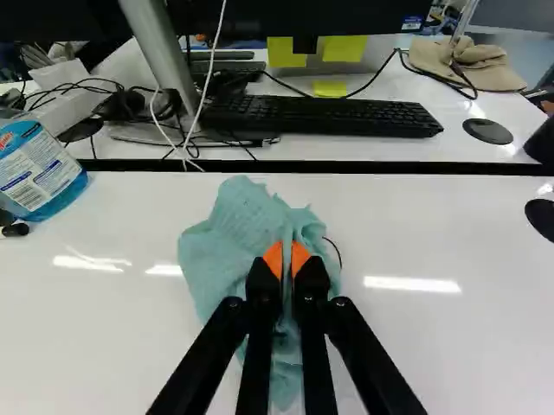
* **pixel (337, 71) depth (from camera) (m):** 0.559
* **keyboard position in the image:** (325, 116)
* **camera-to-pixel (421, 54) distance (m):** 0.596
